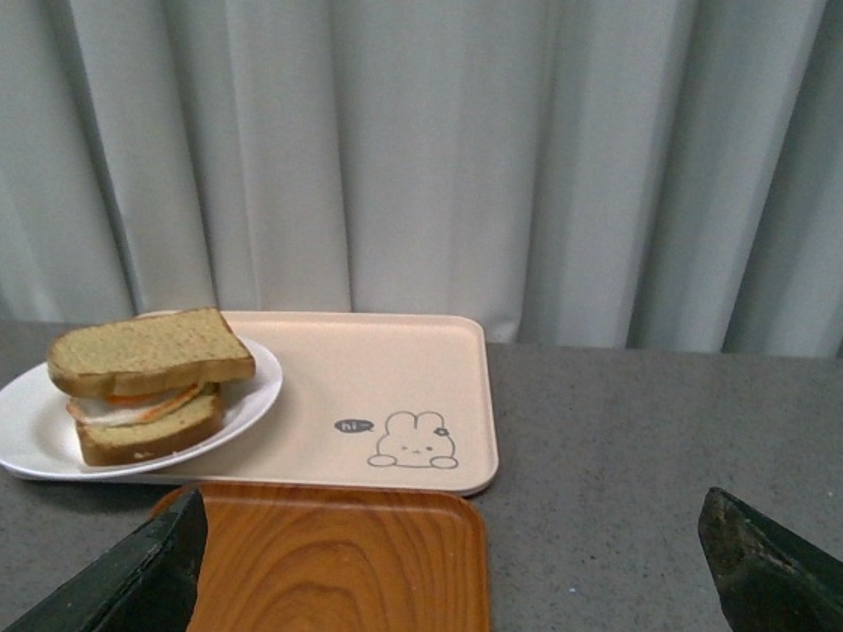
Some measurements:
In the gripper's forward direction, the gap from the tips to the top slice at 148,354 measures 313 millimeters.
Seen from the wrist camera, the orange-brown wood-grain tray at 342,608 sits off the gripper axis vertically, at 226 millimeters down.
In the left-right direction, the egg slice at 112,410 is displaced from the claw by 214 millimeters left.
The side-to-side move that centers the gripper on the orange-brown wood-grain tray is 37 millimeters left.
To line up with the top slice at 148,354, the gripper must shift left.
The remaining forward travel before the fingers are even with the egg slice at 112,410 is 286 millimeters.
